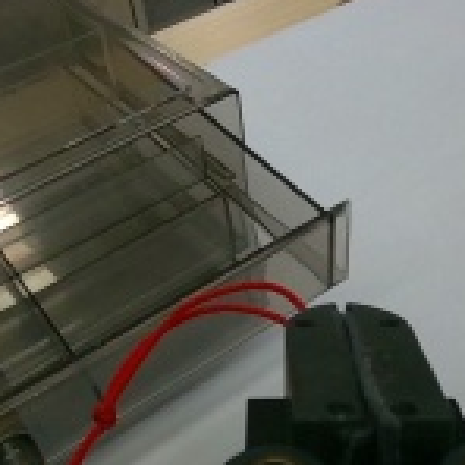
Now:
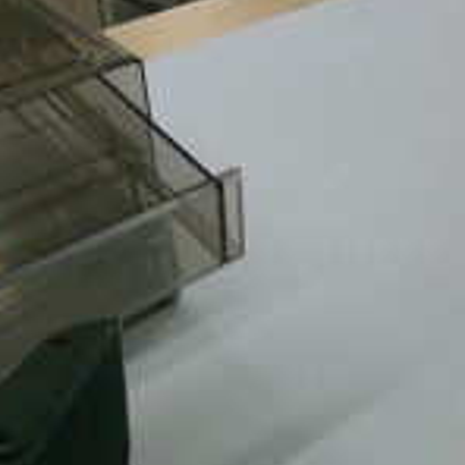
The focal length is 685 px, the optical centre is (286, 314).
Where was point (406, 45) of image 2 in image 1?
[462, 35]
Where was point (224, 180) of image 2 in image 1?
[335, 214]
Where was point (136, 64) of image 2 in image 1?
[234, 95]
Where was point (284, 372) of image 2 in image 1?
hidden
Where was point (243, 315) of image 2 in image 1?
hidden
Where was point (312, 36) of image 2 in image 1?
[366, 30]
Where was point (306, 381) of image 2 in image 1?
hidden
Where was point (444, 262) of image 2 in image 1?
out of view
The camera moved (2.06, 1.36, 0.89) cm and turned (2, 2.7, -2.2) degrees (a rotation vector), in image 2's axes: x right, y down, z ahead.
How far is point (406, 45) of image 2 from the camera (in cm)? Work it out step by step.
Match in image 1: (462, 35)
Lens distortion: small
Corrected for the turn = (462, 35) rotated by (-2, -2.7, 2.2) degrees = (436, 72)
Disparity in x = 436 − 406 = 30 px
Pixels from centre = 436 − 286 = 150 px
Depth = (focal length × move right − pixels from centre × move ahead) / disparity = (685 × 2.06 − 150 × 0.89) / 30 = (1411.1 − 133.5) / 30 = 1277.6 / 30 = 42.6 cm
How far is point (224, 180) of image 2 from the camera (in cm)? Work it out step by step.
Match in image 1: (335, 214)
Lens distortion: small
Corrected for the turn = (335, 214) rotated by (-2, -2.7, 2.2) degrees = (306, 240)
Disparity in x = 306 − 224 = 82 px
Pixels from centre = 306 − 286 = 20 px
Depth = (focal length × move right − pixels from centre × move ahead) / disparity = (685 × 2.06 − 20 × 0.89) / 82 = (1411.1 − 17.8) / 82 = 1393.3 / 82 = 17.0 cm
